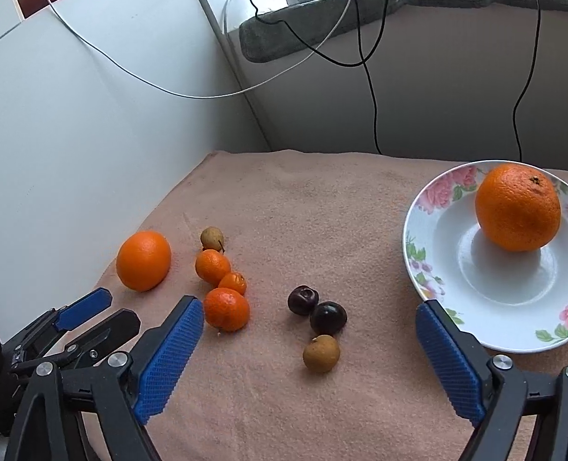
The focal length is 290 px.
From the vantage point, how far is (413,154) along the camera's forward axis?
438 millimetres

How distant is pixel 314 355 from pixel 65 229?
1.168ft

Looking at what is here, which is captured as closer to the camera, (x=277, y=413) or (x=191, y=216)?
(x=277, y=413)

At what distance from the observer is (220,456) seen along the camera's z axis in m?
0.163

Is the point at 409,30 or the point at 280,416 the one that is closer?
the point at 280,416

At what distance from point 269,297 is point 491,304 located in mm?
184

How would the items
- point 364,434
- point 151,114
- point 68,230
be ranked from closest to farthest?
point 364,434 < point 68,230 < point 151,114

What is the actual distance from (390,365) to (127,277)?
0.933ft

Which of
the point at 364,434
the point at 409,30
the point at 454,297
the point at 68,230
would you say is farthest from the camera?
the point at 68,230

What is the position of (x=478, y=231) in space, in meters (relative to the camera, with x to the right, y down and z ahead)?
(0.163, 0.002, 0.203)

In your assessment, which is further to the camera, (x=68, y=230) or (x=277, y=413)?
(x=68, y=230)

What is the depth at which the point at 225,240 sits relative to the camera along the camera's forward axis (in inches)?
12.97

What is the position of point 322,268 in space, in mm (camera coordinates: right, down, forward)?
(34, 34, 252)

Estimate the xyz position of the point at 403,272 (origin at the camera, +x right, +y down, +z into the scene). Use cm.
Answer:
(9.6, 3.5, 21.7)

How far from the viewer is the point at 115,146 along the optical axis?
35.7 centimetres

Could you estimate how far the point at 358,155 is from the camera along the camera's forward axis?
34.0 cm

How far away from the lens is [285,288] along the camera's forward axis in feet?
0.830

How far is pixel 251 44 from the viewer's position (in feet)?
1.414

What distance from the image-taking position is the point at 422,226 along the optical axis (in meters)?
0.208

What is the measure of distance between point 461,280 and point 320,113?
15.54 inches

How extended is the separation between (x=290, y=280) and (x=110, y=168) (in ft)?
1.009

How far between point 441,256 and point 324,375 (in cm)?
12.5

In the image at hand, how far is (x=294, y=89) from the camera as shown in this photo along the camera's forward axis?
18.64 inches
